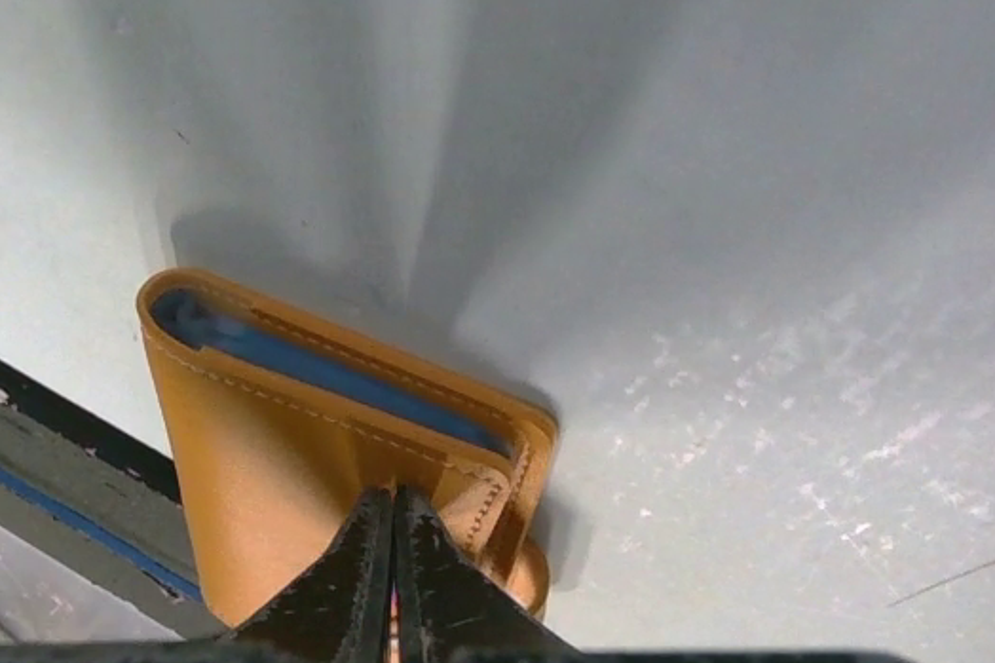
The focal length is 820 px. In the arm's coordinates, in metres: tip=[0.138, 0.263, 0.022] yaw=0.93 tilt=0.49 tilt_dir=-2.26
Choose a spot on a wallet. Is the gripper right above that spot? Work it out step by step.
Wallet: at (316, 416)
Going straight down, the gripper lands at: (426, 450)
Offset right in the picture ~ -0.013 m
Offset up in the picture ~ 0.018 m
Picture right, in the arm's axes = (cos(yaw), sin(yaw)) = (cos(0.93), sin(0.93)) = (0.598, 0.802)
Picture up, in the arm's axes = (-sin(yaw), cos(yaw)) = (-0.802, 0.598)
Move = offset right * picture right + offset up * picture up = -0.013 * (0.598, 0.802) + 0.018 * (-0.802, 0.598) = (-0.022, 0.000) m
Goal = tip + move = (0.138, 0.263) + (-0.022, 0.000) = (0.116, 0.263) m
Length of the move = sqrt((-0.022)**2 + 0.000**2) = 0.022 m
Lined up (within 0.02 m)? 0.022 >= 0.02, so no
